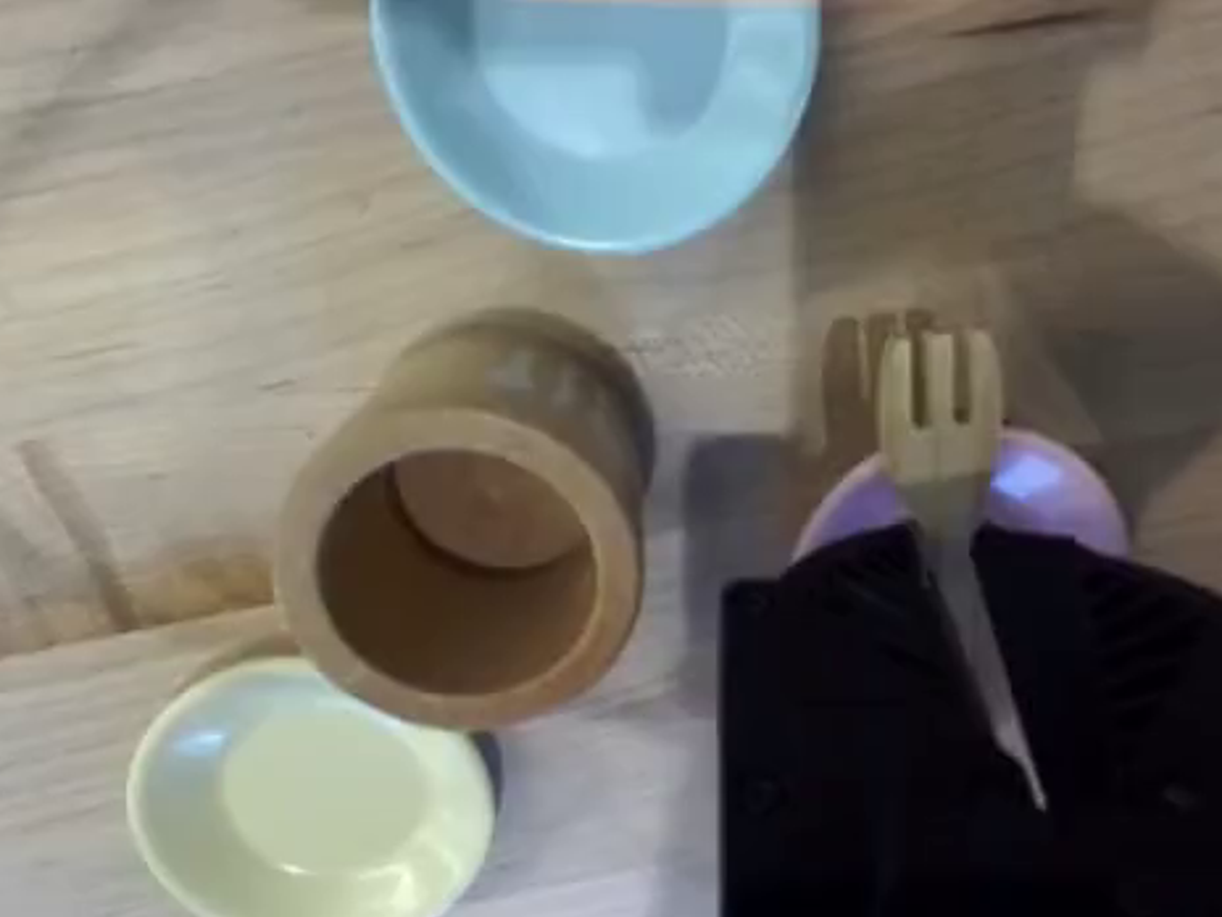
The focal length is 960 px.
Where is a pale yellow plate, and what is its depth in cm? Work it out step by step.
Pixel: (312, 805)
Opposite edges: (144, 737), (465, 890)
Size in pixels = sqrt((465 - 144)**2 + (890 - 737)**2) = 356 px
Real size ~ 7.9 cm
Depth = focal length * real size / size in pixels = 960 * 7.9 / 356 = 21.3 cm
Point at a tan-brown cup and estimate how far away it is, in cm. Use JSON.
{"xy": [459, 533], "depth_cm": 20.0}
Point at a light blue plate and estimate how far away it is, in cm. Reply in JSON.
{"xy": [596, 96], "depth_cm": 18.1}
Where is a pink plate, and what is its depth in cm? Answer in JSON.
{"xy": [1049, 491], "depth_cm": 21.1}
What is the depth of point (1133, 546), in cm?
23.0
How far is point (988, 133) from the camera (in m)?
0.20
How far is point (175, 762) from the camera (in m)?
0.21
